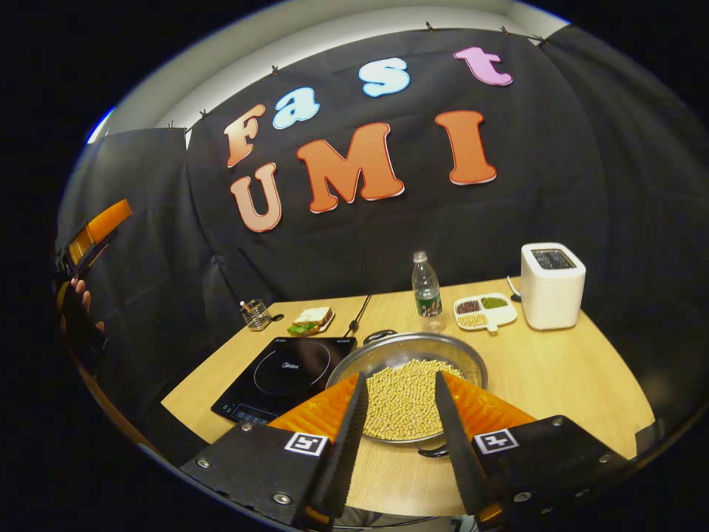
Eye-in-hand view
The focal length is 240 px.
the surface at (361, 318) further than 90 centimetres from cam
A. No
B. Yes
A
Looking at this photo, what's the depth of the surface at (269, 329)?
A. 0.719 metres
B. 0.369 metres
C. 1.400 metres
A
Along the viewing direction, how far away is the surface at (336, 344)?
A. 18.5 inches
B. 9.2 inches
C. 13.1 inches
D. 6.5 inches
A
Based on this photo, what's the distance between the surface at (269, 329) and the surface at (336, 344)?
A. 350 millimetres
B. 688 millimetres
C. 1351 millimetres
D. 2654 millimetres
A
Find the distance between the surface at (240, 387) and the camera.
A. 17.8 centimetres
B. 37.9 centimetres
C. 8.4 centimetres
B
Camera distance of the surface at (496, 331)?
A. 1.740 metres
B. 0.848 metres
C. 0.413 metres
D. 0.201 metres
C
